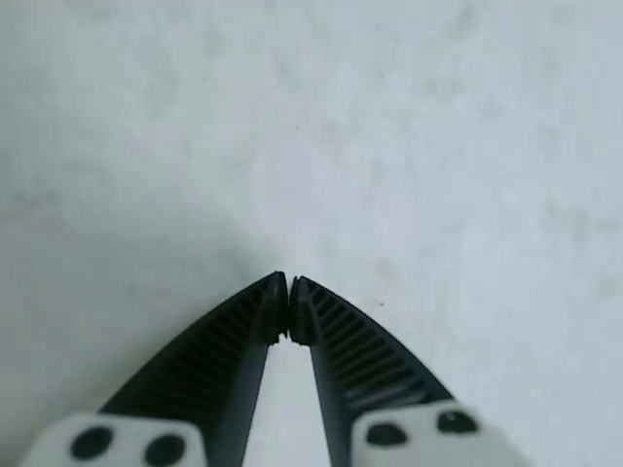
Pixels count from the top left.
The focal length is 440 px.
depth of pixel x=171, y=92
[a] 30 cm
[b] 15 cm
[b]
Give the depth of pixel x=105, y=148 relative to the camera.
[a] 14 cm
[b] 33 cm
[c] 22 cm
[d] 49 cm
[a]
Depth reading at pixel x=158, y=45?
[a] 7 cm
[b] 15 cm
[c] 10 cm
[b]
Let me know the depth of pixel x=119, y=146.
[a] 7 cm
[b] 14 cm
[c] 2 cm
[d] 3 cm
[b]
